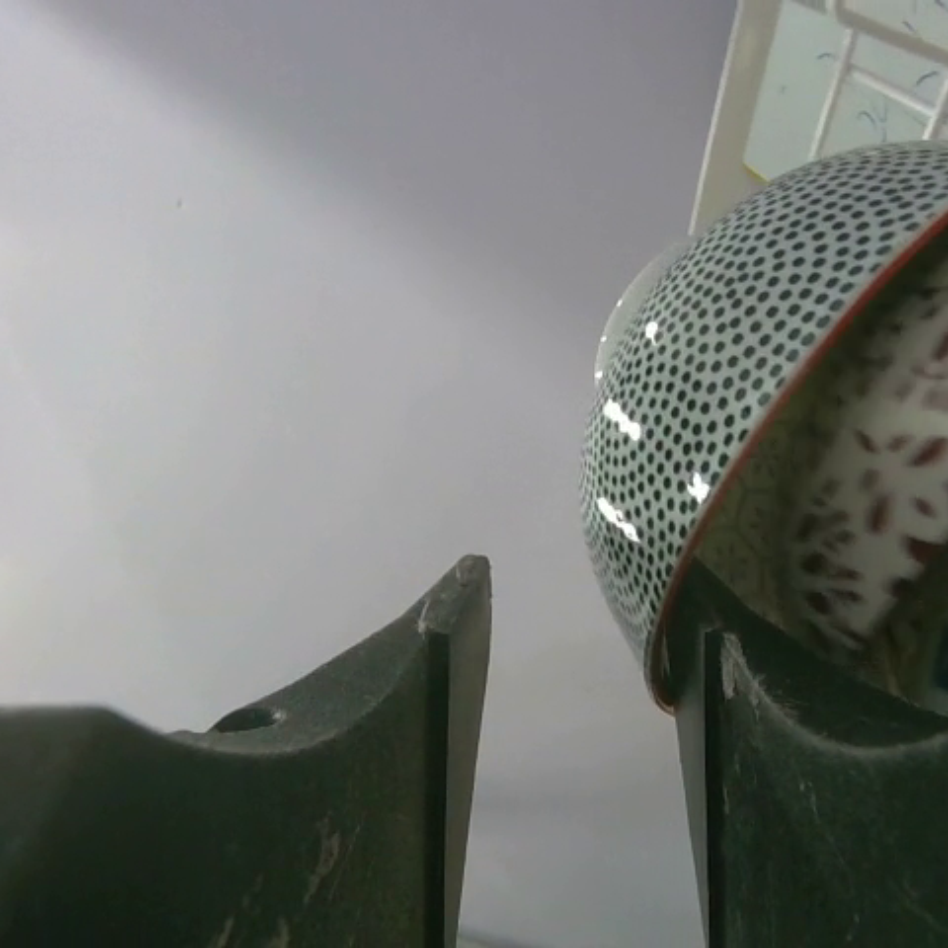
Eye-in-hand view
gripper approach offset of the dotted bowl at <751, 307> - 1.3 cm
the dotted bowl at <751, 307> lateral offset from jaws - right by 2.7 cm
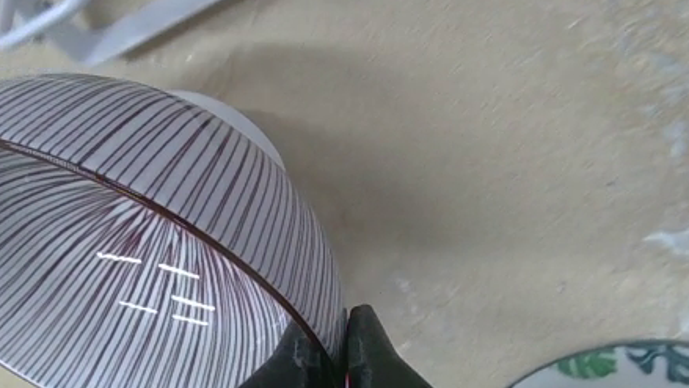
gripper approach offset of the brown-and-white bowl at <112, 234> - 2.4 cm
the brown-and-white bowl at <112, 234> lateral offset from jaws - left by 5.9 cm
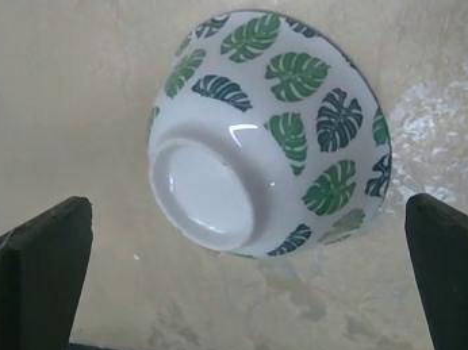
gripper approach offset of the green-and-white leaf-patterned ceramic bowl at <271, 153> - 4.2 cm
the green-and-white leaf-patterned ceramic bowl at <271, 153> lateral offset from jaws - right by 0.9 cm
